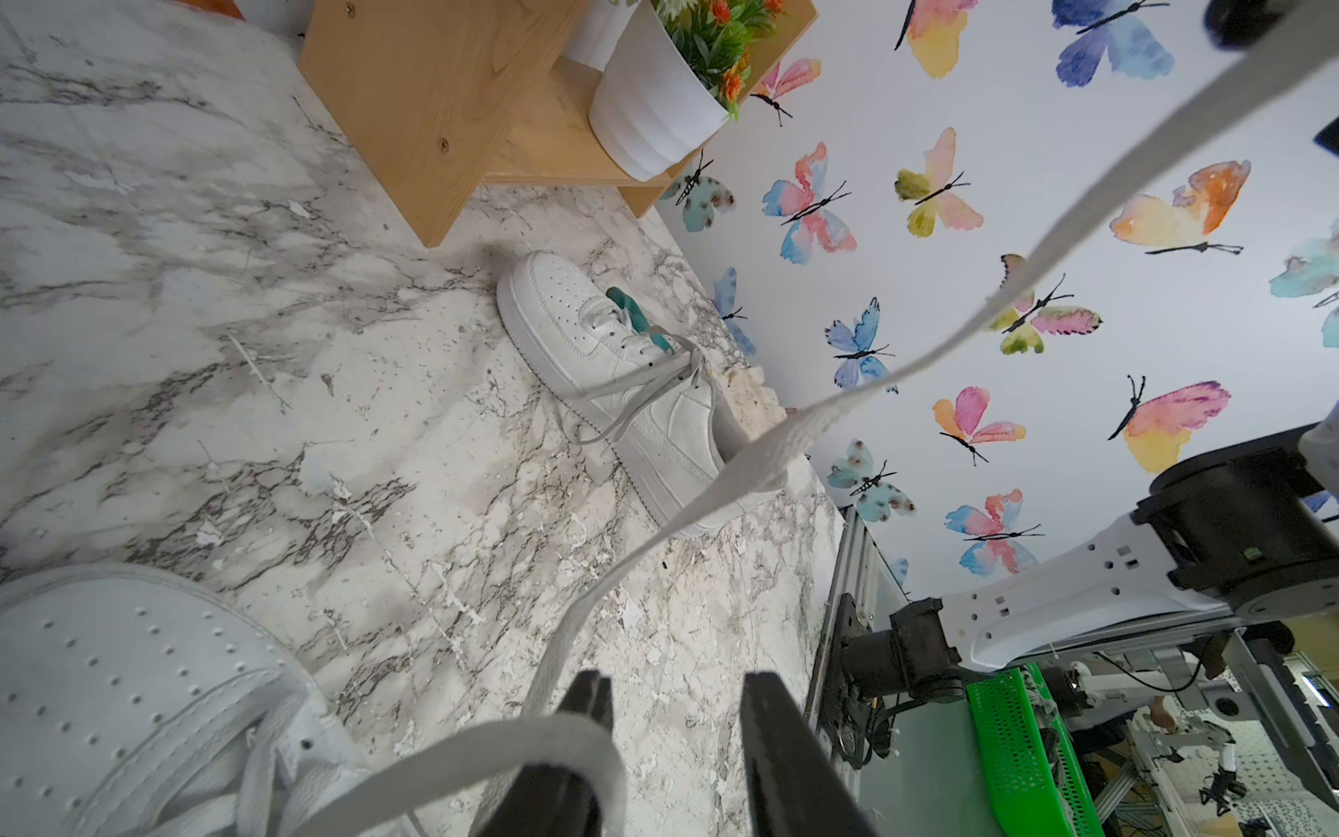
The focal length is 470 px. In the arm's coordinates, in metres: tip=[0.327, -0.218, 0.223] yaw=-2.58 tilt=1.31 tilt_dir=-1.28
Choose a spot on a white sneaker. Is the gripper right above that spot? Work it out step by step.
White sneaker: pixel (644, 393)
Going straight down, the gripper lands at: (336, 791)
Gap right in the picture ≈ 0.095 m
Gap up in the picture ≈ 0.244 m
Picture right, in the arm's axes = (cos(yaw), sin(yaw)) = (cos(-2.58), sin(-2.58)) = (-0.846, -0.533)
Picture up, in the arm's axes = (-sin(yaw), cos(yaw)) = (0.533, -0.846)
Move = gap right * picture right + gap up * picture up = 0.095 * (-0.846, -0.533) + 0.244 * (0.533, -0.846) = (0.050, -0.257) m
Goal = tip + move = (0.327, -0.218) + (0.050, -0.257) = (0.377, -0.475) m
Length of the move = sqrt(0.050^2 + (-0.257)^2) = 0.262 m
Lined up (within 0.02 m)? 0.262 >= 0.02, so no
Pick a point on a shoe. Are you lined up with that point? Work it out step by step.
Shoe: pixel (155, 695)
Going straight down, the gripper lands at: (336, 791)
Gap right in the picture ≈ -0.075 m
Gap up in the picture ≈ 0.013 m
Picture right, in the arm's axes = (cos(yaw), sin(yaw)) = (cos(-2.58), sin(-2.58)) = (-0.846, -0.533)
Picture up, in the arm's axes = (-sin(yaw), cos(yaw)) = (0.533, -0.846)
Move = gap right * picture right + gap up * picture up = -0.075 * (-0.846, -0.533) + 0.013 * (0.533, -0.846) = (0.070, 0.029) m
Goal = tip + move = (0.327, -0.218) + (0.070, 0.029) = (0.397, -0.189) m
Length of the move = sqrt(0.070^2 + 0.029^2) = 0.076 m
Lined up (within 0.02 m)? 0.076 >= 0.02, so no
